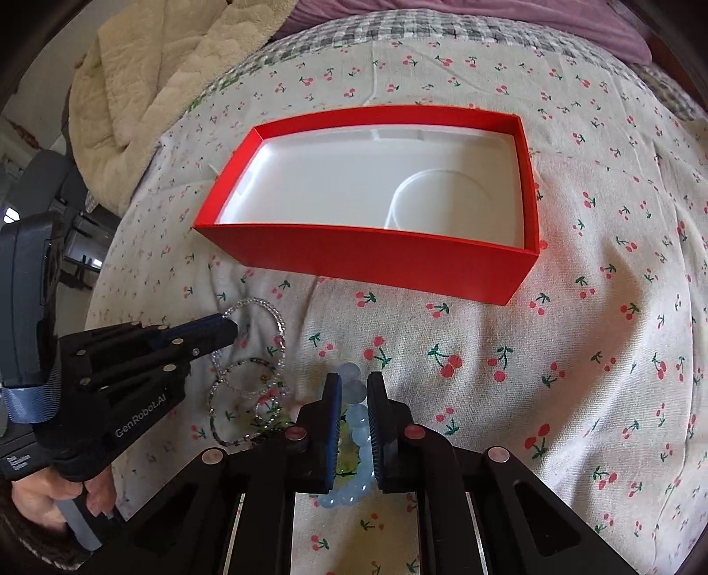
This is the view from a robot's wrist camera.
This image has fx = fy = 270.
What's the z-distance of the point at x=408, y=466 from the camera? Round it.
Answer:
7 cm.
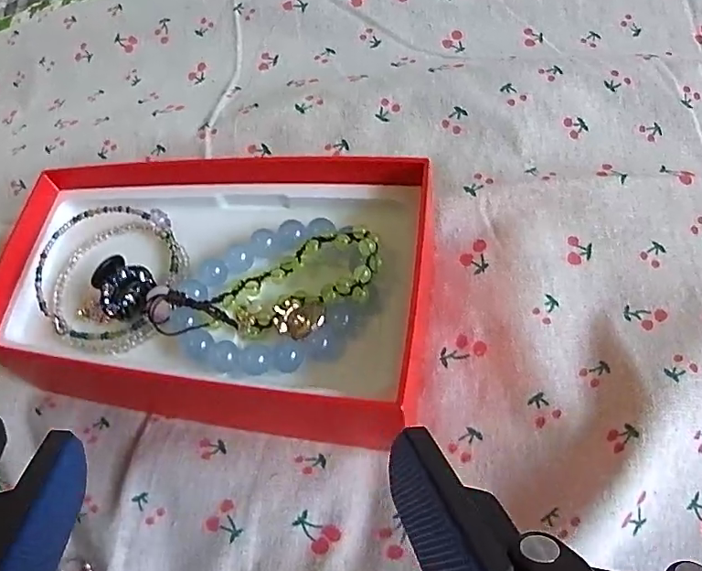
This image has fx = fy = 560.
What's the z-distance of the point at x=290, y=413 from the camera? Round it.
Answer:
18 cm.
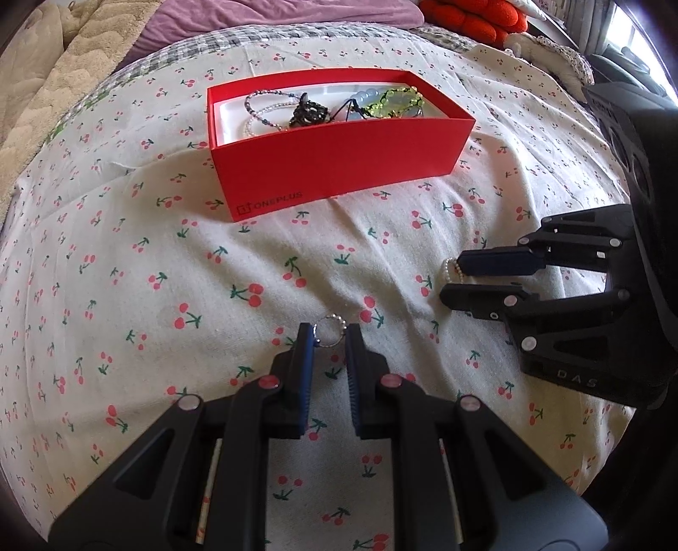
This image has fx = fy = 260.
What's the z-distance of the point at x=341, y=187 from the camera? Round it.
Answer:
17 cm.
